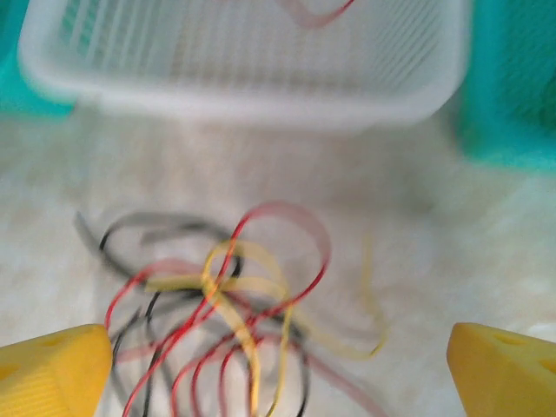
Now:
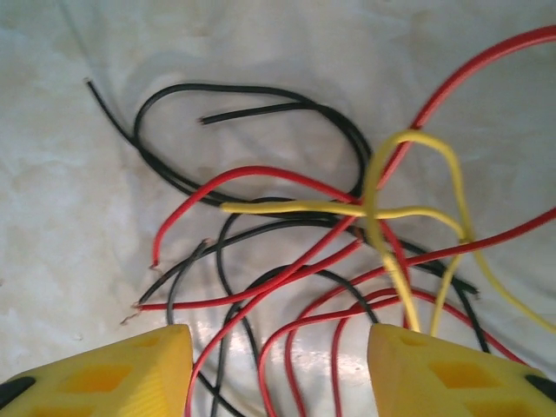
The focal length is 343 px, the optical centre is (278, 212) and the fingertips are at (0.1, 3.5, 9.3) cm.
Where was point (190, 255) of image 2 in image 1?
[129, 323]
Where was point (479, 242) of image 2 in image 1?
[294, 298]
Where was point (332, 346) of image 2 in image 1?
[220, 378]
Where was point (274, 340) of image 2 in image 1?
[183, 378]
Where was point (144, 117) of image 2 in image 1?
[109, 234]
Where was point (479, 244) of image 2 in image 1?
[294, 299]
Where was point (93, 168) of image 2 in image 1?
[70, 270]
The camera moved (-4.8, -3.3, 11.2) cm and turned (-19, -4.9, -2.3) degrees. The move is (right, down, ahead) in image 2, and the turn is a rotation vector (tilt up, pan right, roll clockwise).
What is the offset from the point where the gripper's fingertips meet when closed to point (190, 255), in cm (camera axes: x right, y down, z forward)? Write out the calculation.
Same point in image 1: (129, 323)
Lens distortion: small
With the camera's turn undone = (129, 323) rotated by (19, 4.9, 2.3) degrees = (167, 199)
Disparity in y = 199 - 255 = -56 px
Pixels from centre = 199 - 212 = -13 px
Depth = (focal length * move down - pixels from centre * move ahead) / disparity = (343 * (-3.3) - (-13) * 11.2) / (-56) = (-1131.9 - (-145.6)) / (-56) = -986.3 / (-56) = 17.6 cm
Right of the camera = (x - centre x) * depth / focal length = (190 - 278) * 17.6 / 343 = -4.5 cm
Down from the camera = (y - centre y) * depth / focal length = (255 - 212) * 17.6 / 343 = 2.2 cm
Offset = (right, down, depth) - fingertips = (-4.5, 2.2, 17.6) - (0.1, 3.5, 9.3) = (-4.6, -1.3, 8.3) cm
Between the fingers? no
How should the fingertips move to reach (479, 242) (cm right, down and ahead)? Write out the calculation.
Same point in image 1: (294, 298)
Lens distortion: small
With the camera's turn undone = (294, 298) rotated by (19, 4.9, 2.3) degrees = (322, 184)
Disparity in x = 322 - 479 = -157 px
Pixels from centre = 322 - 278 = 44 px
Depth = (focal length * move right - pixels from centre * move ahead) / disparity = (343 * (-4.8) - 44 * 11.2) / (-157) = (-1646.4 - 492.8) / (-157) = -2139.2 / (-157) = 13.6 cm
Right of the camera = (x - centre x) * depth / focal length = (479 - 278) * 13.6 / 343 = 8.0 cm
Down from the camera = (y - centre y) * depth / focal length = (242 - 212) * 13.6 / 343 = 1.2 cm
Offset = (right, down, depth) - fingertips = (8.0, 1.2, 13.6) - (0.1, 3.5, 9.3) = (7.9, -2.3, 4.3) cm
Between the fingers? no
